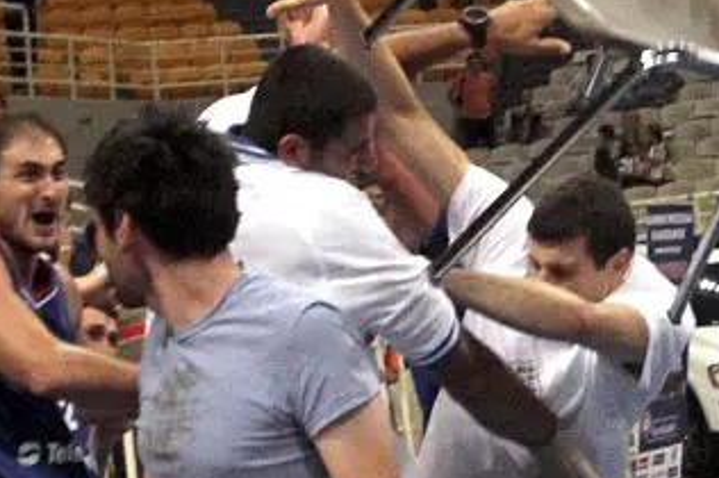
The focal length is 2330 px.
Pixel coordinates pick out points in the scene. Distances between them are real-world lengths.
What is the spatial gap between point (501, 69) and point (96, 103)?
3.99 meters

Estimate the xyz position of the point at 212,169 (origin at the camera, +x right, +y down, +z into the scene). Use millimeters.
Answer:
(-181, -85, 2868)

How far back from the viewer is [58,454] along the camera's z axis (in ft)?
12.9

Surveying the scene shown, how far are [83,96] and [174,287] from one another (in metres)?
17.0

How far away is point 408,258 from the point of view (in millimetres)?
3117

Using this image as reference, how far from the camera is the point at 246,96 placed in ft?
12.4

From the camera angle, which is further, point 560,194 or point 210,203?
point 560,194

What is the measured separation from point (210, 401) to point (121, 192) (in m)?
0.28

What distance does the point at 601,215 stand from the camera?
3.78 metres

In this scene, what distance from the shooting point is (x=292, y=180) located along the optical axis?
3187mm

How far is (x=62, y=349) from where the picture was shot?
144 inches

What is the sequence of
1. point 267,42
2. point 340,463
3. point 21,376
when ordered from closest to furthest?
1. point 340,463
2. point 21,376
3. point 267,42

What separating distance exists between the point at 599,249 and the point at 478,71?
501 inches

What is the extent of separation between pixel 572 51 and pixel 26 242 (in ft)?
3.17

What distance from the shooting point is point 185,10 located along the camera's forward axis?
821 inches

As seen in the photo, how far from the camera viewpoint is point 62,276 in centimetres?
405

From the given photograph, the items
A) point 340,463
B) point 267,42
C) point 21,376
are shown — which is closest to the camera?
point 340,463

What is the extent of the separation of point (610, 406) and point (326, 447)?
43.8 inches

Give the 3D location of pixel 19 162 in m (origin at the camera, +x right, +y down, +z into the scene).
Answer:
(-0.57, -0.13, 3.89)

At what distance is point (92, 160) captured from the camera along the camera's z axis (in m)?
2.96

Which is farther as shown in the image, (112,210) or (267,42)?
(267,42)

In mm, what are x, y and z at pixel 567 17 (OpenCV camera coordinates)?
(267, -285, 3008)
